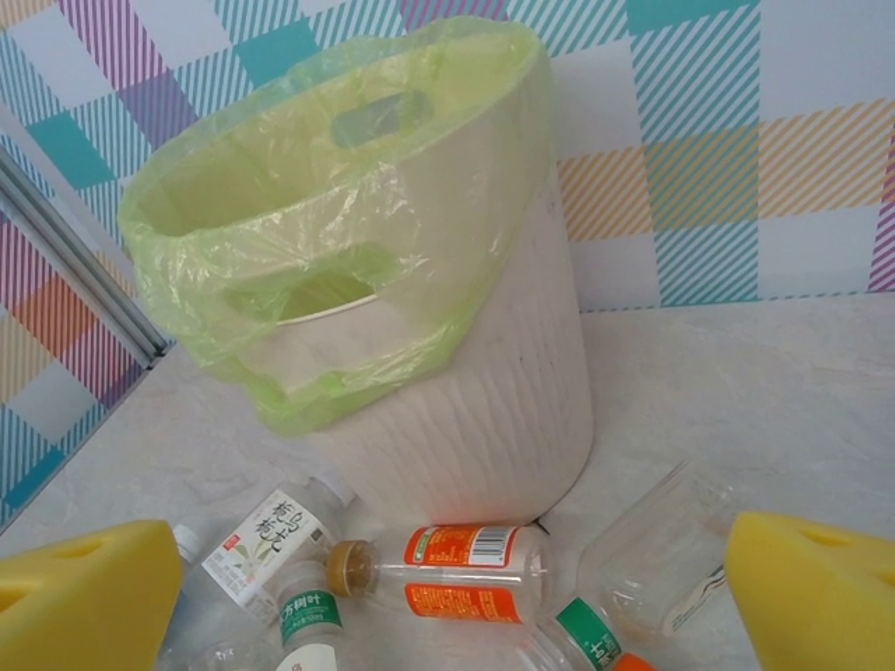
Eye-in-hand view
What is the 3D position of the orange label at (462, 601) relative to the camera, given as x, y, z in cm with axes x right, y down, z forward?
[1.3, 16.5, 34.1]

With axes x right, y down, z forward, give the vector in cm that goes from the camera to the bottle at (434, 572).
[-0.4, 15.1, 35.1]

